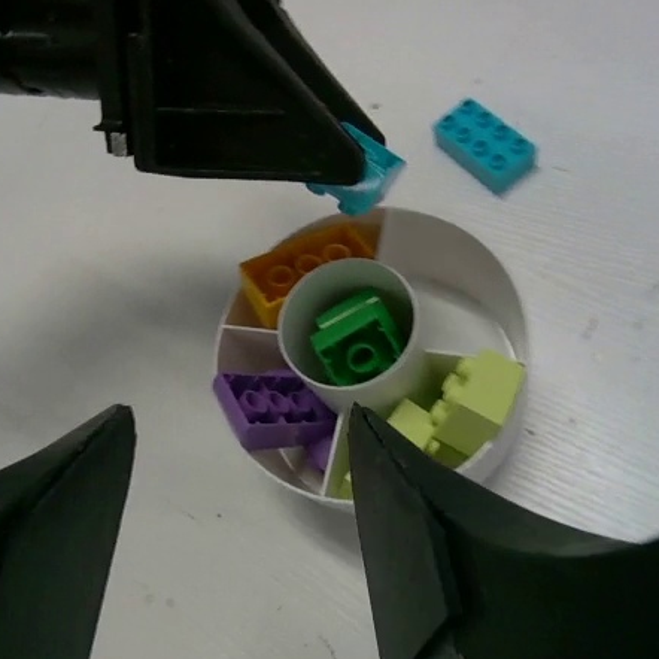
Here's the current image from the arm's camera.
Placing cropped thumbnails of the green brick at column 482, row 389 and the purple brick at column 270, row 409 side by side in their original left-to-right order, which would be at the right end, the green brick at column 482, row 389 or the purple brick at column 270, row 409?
the green brick
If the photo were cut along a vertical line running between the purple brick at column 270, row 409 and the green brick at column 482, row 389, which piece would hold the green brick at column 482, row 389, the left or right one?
right
